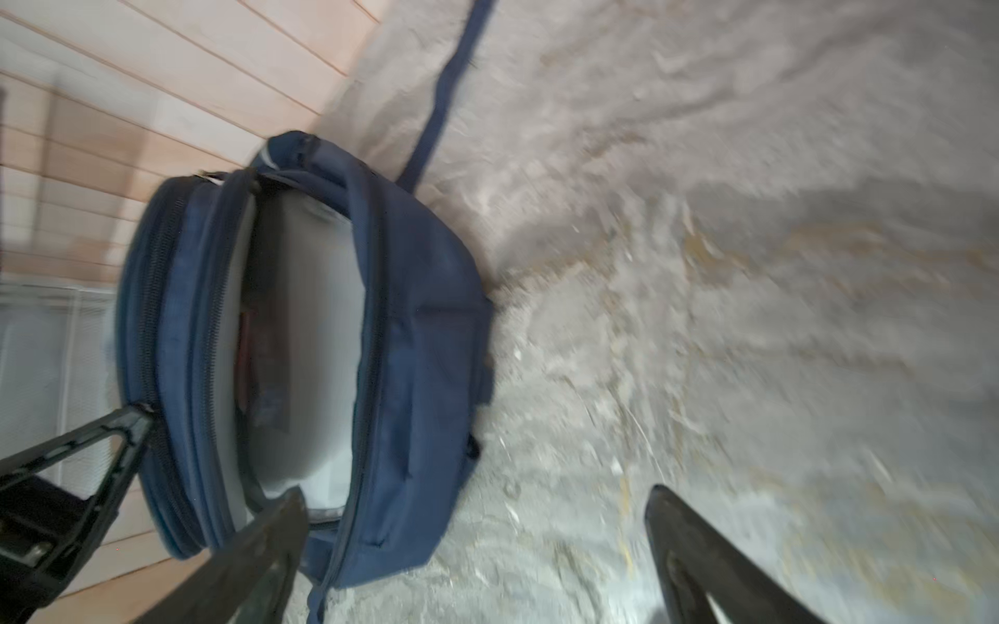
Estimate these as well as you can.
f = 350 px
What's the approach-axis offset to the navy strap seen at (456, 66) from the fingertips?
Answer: Along where the gripper points, the separation between its tips and the navy strap seen at (456, 66) is 0.292 m.
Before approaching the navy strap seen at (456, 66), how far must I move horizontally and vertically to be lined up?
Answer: Pointing the fingers straight at the navy strap seen at (456, 66) calls for a shift of 0.013 m to the left and 0.124 m up.
